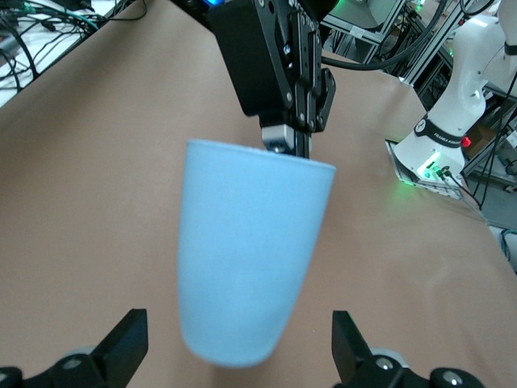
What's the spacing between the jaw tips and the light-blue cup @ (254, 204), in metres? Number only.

0.070

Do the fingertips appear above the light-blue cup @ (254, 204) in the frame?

no

